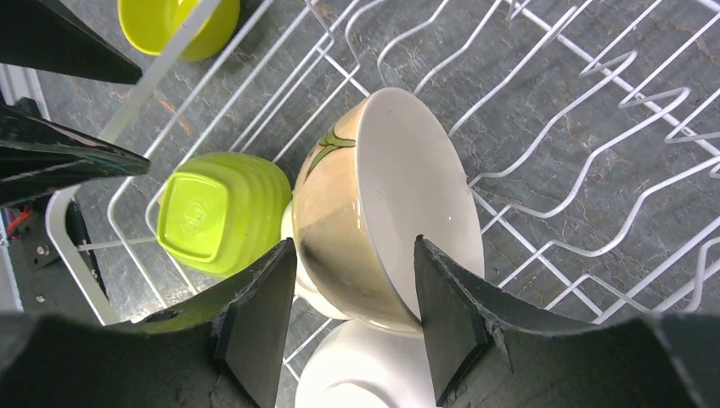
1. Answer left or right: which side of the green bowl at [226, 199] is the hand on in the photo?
right
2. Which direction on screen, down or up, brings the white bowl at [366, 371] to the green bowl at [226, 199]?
up
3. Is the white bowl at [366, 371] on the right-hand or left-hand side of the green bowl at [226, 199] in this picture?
right
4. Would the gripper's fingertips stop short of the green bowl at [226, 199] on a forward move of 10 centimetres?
no
